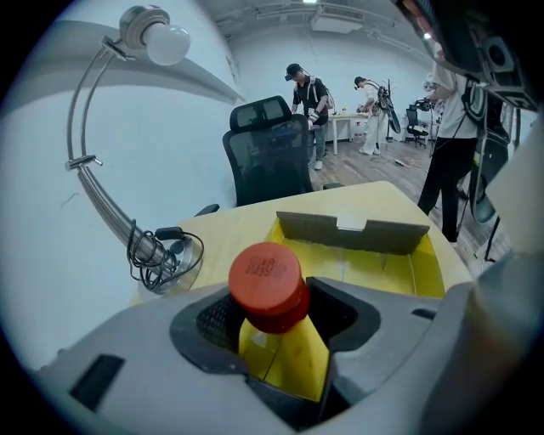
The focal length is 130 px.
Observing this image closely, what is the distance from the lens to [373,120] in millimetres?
1795

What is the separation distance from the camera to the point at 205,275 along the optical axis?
0.630 ft

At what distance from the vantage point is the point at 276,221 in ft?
0.60

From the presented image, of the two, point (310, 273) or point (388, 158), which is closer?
point (310, 273)

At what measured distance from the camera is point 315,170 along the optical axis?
2018 millimetres

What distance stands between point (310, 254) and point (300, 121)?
74.9 cm

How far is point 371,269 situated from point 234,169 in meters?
0.79

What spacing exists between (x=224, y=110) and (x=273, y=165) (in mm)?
1503

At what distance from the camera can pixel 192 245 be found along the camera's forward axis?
21.3 cm

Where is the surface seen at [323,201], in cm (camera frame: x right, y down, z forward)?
(10.5, -3.1, 25.5)

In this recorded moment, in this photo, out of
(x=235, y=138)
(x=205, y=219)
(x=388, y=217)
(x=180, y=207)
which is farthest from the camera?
(x=235, y=138)

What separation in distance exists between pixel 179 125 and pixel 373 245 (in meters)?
1.06

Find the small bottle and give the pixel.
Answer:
[285, 357]

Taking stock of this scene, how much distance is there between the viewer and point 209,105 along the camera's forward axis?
100.4cm

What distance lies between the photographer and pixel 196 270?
197 millimetres

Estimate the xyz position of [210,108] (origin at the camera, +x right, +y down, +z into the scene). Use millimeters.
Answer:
(-644, -1122, 1020)

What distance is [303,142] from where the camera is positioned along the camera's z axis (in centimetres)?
64.6

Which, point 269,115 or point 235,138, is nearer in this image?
point 269,115

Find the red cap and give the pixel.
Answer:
(267, 279)
